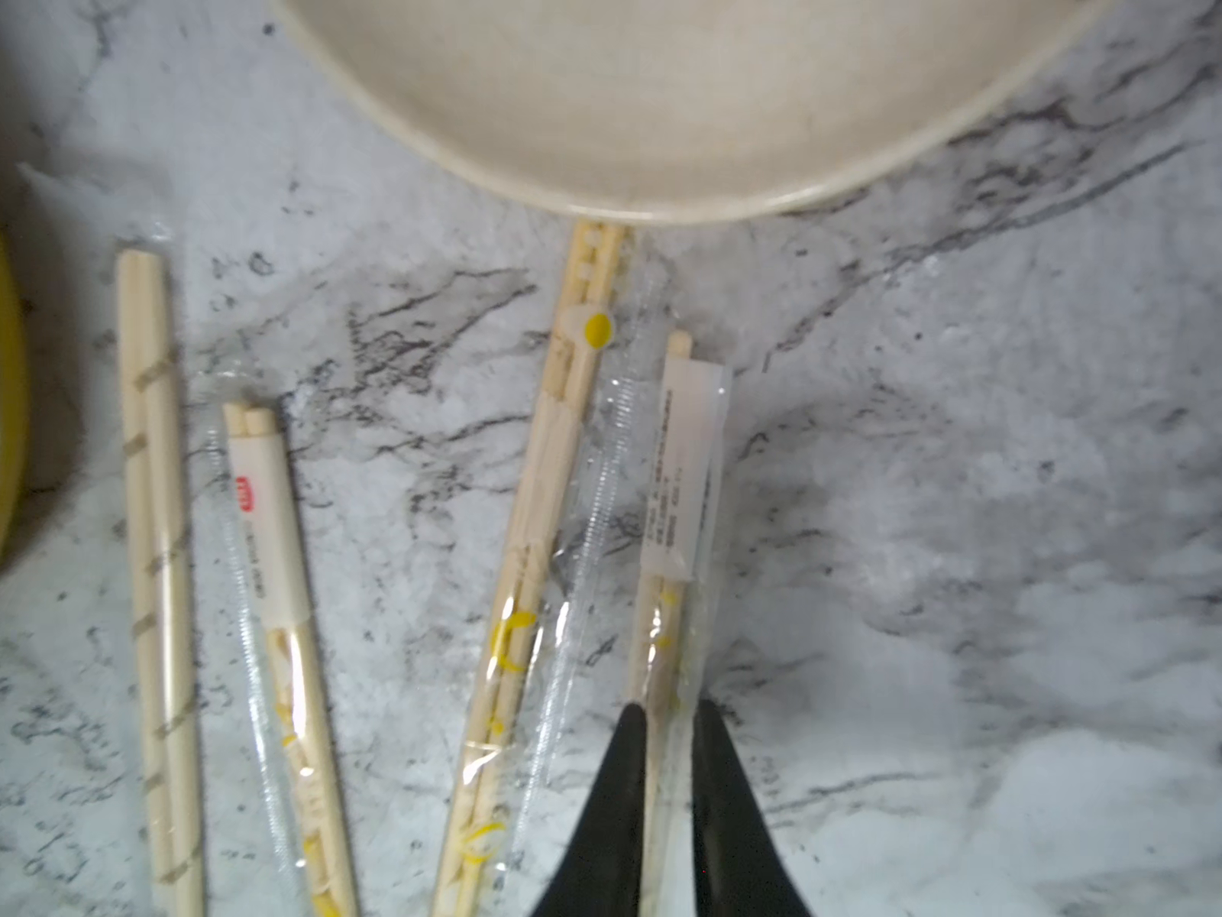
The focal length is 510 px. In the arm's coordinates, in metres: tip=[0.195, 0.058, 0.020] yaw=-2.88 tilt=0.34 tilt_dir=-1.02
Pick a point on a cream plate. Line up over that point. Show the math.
Cream plate: pixel (609, 109)
Going straight down, the gripper lands at: (679, 695)
Gap right in the picture ≈ -0.013 m
Gap up in the picture ≈ 0.105 m
Picture right, in the arm's axes = (cos(yaw), sin(yaw)) = (cos(-2.88), sin(-2.88)) = (-0.966, -0.259)
Picture up, in the arm's axes = (-sin(yaw), cos(yaw)) = (0.259, -0.966)
Move = gap right × picture right + gap up × picture up = -0.013 × (-0.966, -0.259) + 0.105 × (0.259, -0.966) = (0.040, -0.098) m
Target = tip + move = (0.195, 0.058) + (0.040, -0.098) = (0.235, -0.040) m
Distance to move = √(0.040² + (-0.098)²) = 0.106 m
Lined up to begin with (within 0.02 m)? 0.106 ≥ 0.02, so no
